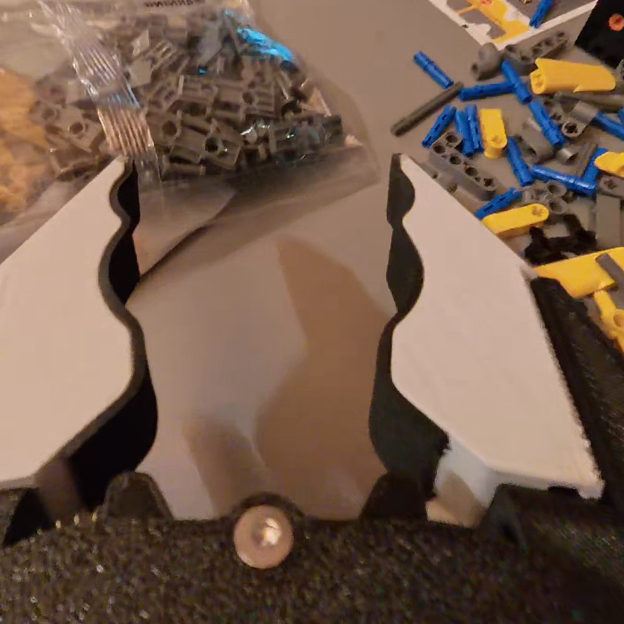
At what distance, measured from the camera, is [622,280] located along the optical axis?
0.18m

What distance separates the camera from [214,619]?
52mm

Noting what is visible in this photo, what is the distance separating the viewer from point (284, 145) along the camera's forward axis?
17.5cm

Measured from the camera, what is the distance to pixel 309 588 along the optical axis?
0.180 feet

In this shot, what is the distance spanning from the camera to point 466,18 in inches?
9.70

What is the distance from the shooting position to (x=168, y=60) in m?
0.17

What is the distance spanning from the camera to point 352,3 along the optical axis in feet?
0.83

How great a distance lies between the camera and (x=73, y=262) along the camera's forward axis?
90 mm
